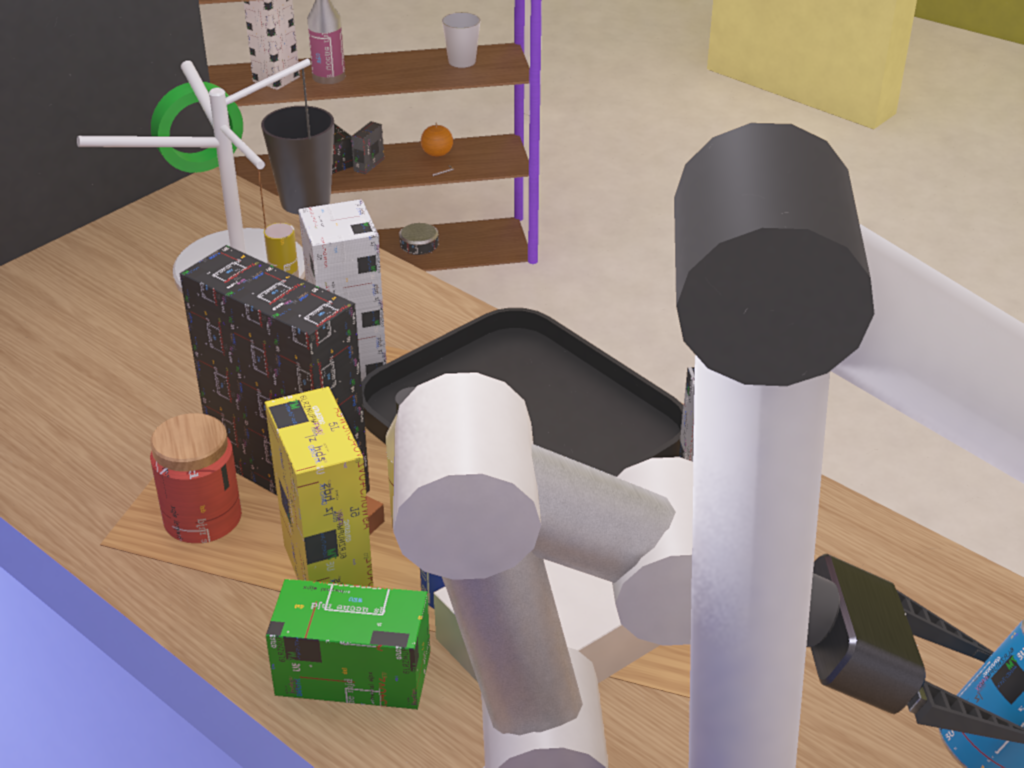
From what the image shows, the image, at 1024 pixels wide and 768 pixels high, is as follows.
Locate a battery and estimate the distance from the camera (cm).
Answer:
(281, 247), 156.7 cm

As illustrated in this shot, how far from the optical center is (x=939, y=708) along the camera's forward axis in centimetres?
97.2

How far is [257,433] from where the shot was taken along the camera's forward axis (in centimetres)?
137.6

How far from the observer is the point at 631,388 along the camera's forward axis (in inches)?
60.35

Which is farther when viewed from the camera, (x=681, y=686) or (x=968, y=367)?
(x=681, y=686)

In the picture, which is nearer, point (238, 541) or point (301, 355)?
point (301, 355)

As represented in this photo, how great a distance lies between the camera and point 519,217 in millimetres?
3291

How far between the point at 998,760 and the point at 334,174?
7.321 ft

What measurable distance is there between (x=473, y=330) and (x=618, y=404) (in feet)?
0.621

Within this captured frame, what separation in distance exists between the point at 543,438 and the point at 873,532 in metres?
0.336

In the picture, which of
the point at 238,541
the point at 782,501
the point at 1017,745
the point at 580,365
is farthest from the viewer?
the point at 580,365

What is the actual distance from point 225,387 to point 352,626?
30.3 cm

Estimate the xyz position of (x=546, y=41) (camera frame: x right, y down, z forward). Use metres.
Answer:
(0.095, -0.947, 4.033)

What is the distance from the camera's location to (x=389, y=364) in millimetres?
1534

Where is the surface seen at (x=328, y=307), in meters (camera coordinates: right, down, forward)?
(-0.160, -0.067, 1.274)

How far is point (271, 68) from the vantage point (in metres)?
2.846

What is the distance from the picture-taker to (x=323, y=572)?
4.121 ft

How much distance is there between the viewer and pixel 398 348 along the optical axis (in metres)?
1.601
